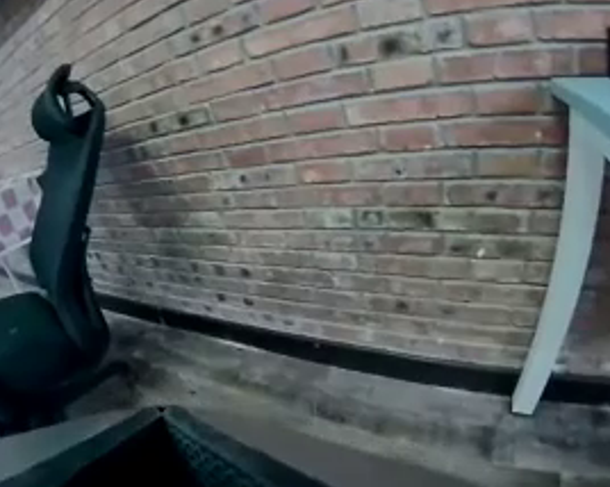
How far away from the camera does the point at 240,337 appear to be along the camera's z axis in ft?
3.788

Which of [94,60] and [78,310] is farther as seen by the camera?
[94,60]

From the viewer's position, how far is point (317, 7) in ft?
1.967

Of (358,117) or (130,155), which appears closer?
(358,117)

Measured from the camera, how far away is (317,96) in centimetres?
69.2

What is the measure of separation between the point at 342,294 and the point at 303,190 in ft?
0.971

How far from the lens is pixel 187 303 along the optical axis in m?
1.185

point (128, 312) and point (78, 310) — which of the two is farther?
point (128, 312)

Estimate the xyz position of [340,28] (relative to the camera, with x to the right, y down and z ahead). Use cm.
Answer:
(8.9, -39.4, 61.1)

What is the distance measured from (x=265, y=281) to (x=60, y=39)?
38.20 inches

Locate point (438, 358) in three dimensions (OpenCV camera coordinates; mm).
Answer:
(357, 291, 923)

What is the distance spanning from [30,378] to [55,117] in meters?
0.608

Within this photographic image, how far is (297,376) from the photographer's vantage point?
1033mm

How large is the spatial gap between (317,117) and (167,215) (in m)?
0.554

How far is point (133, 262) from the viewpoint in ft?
3.874

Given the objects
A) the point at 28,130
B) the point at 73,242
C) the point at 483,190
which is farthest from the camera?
the point at 28,130

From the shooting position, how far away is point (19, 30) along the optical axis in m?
0.769

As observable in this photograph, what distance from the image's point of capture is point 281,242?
2.985ft

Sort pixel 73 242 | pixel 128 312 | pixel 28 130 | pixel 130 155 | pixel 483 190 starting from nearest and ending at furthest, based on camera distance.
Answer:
pixel 73 242
pixel 483 190
pixel 130 155
pixel 28 130
pixel 128 312

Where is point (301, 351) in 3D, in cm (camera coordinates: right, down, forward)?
(0.0, 33.3, 107.9)

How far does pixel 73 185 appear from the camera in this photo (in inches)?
23.15

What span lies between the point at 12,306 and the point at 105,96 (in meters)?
0.719

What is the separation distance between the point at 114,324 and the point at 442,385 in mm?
1254
